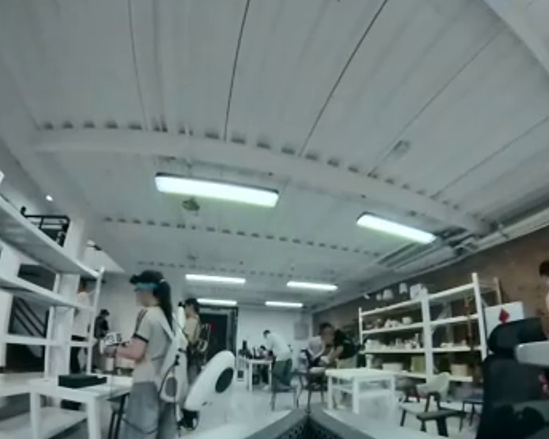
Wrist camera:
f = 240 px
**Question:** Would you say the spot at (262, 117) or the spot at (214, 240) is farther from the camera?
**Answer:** The spot at (214, 240)

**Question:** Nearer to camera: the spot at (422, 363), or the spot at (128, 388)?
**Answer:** The spot at (128, 388)

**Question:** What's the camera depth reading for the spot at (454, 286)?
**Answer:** ~349 centimetres

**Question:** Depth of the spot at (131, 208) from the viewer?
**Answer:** ~351 centimetres

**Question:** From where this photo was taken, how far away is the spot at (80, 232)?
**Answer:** ~319 centimetres

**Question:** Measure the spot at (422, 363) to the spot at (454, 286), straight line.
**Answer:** ~150 centimetres

